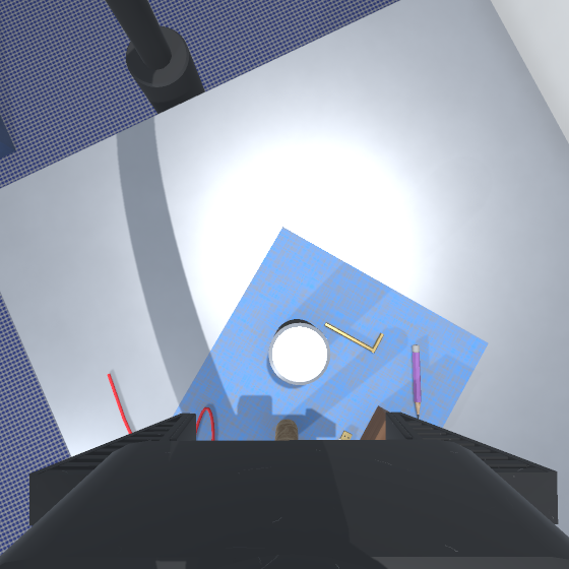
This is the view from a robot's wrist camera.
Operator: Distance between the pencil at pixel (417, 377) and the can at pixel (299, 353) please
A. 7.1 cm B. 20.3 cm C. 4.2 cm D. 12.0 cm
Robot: B. 20.3 cm
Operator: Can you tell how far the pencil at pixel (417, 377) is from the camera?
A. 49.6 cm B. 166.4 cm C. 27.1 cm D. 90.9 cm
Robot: A. 49.6 cm
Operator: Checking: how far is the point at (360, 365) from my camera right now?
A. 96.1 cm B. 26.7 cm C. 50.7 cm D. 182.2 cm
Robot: C. 50.7 cm
